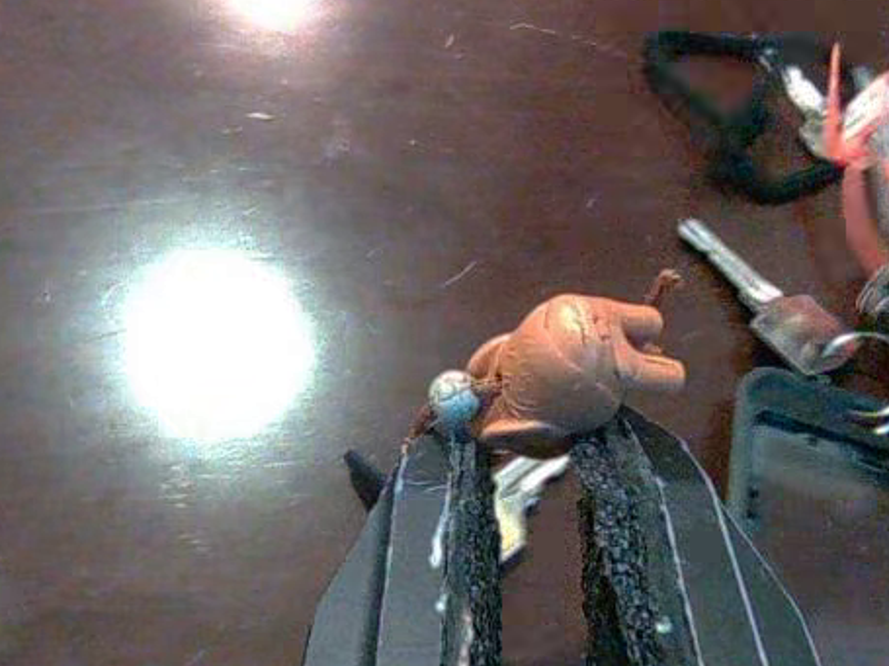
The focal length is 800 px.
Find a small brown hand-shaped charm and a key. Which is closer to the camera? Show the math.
Small brown hand-shaped charm: pixel (559, 374), depth ~ 8.6 cm
Key: pixel (794, 325), depth ~ 17.0 cm
Depths: 8.6 < 17.0
Closer to the camera: small brown hand-shaped charm
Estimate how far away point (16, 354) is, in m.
0.155
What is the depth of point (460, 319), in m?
0.168
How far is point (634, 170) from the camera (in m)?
0.195
